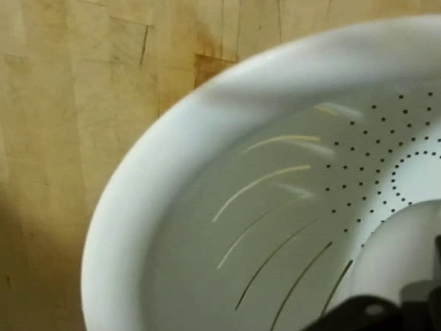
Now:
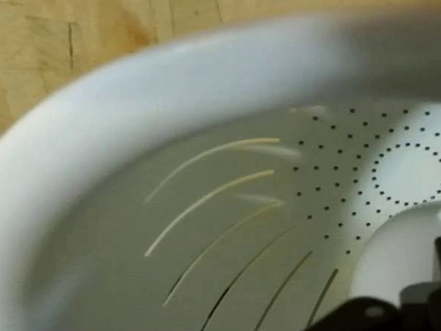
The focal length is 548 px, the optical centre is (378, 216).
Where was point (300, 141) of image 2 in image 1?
[335, 142]
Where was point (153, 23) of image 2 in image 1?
[221, 32]
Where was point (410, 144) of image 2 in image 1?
[427, 152]
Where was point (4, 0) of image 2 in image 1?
[93, 1]
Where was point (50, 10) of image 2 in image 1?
[132, 13]
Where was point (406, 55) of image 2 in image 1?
out of view
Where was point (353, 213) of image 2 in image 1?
[371, 210]
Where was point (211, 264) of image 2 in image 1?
[252, 241]
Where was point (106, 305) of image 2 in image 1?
[186, 255]
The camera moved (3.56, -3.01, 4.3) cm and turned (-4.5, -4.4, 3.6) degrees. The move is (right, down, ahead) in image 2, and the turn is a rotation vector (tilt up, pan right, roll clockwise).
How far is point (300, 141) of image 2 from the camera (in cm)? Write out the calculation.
Same point in image 1: (335, 142)
Lens distortion: small
Corrected for the turn = (335, 142) rotated by (4.5, 4.4, -3.6) degrees = (371, 100)
Shift in x = 371 − 300 = 71 px
Pixels from centre = 371 − 378 = -7 px
Depth = (focal length × move right − pixels from centre × move ahead) / shift = (548 × 3.56 − (-7) × 4.3) / 71 = (1950.88 − (-30.1)) / 71 = 1980.98 / 71 = 27.9 cm
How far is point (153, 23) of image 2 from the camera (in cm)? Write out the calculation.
Same point in image 1: (221, 32)
Lens distortion: small
Corrected for the turn = (221, 32) rotated by (4.5, 4.4, -3.6) degrees = (249, -4)
Shift in x = 249 − 153 = 96 px
Pixels from centre = 249 − 378 = -129 px
Depth = (focal length × move right − pixels from centre × move ahead) / shift = (548 × 3.56 − (-129) × 4.3) / 96 = (1950.88 − (-554.7)) / 96 = 2505.58 / 96 = 26.1 cm
